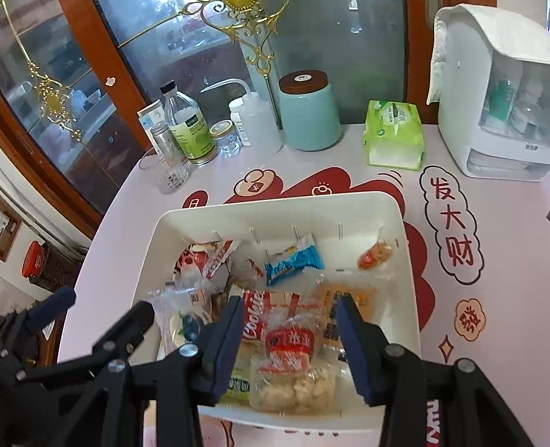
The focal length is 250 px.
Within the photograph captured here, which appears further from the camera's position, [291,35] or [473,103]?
[291,35]

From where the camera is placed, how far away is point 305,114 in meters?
0.399

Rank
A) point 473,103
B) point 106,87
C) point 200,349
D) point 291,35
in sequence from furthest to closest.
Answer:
point 106,87
point 291,35
point 473,103
point 200,349

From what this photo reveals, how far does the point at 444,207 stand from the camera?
1.069 feet

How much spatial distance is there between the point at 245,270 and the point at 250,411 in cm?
18.0

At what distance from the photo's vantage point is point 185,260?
11.87 inches

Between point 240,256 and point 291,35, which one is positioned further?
point 291,35

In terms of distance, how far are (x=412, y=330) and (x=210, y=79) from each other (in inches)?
22.18

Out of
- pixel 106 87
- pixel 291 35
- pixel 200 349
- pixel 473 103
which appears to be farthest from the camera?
pixel 106 87

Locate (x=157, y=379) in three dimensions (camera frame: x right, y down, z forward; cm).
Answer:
(-3.8, 4.8, 6.1)

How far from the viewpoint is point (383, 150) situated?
37.8 centimetres

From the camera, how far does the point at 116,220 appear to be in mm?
519

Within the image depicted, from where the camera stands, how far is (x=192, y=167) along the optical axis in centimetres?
53.5

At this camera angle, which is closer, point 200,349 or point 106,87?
point 200,349

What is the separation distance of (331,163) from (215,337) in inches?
15.71

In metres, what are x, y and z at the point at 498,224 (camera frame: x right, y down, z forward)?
(0.351, -0.004, 0.280)

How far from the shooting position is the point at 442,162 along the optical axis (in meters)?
0.375

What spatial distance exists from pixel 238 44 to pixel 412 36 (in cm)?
33.6

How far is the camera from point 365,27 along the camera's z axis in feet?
1.129

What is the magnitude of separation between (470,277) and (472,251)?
0.043 meters

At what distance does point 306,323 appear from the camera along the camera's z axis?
23.6 cm

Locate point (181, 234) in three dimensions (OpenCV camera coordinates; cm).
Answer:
(-14.4, 1.6, 36.6)

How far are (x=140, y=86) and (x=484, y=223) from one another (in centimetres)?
75.2
